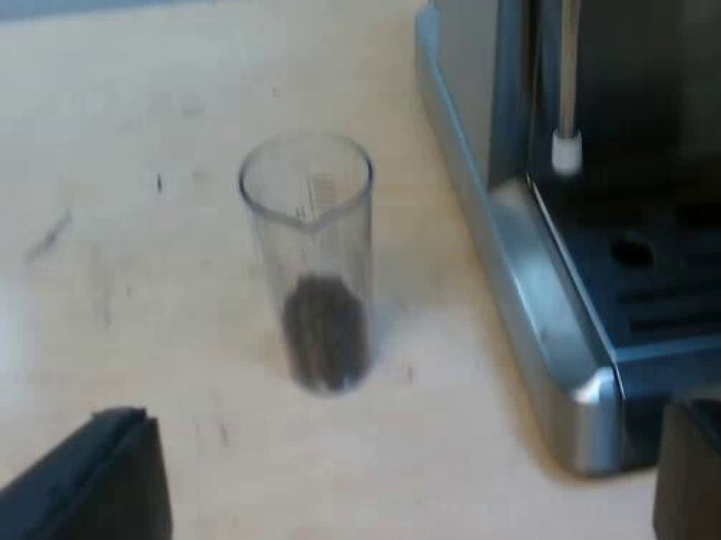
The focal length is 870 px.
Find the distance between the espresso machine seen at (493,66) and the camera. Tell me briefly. Depth: 37.1 cm.
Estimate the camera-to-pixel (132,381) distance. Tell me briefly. Close to 41.0 cm.
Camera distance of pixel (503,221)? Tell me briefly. It's 39.5 cm away.
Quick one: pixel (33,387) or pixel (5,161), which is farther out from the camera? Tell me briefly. Pixel (5,161) is the more distant one.
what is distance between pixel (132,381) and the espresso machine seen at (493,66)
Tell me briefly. It comes to 21.8 cm.
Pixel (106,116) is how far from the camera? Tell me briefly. About 55.6 cm from the camera.
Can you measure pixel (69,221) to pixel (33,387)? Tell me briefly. roughly 11.3 cm
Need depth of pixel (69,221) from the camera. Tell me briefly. About 49.0 cm from the camera.
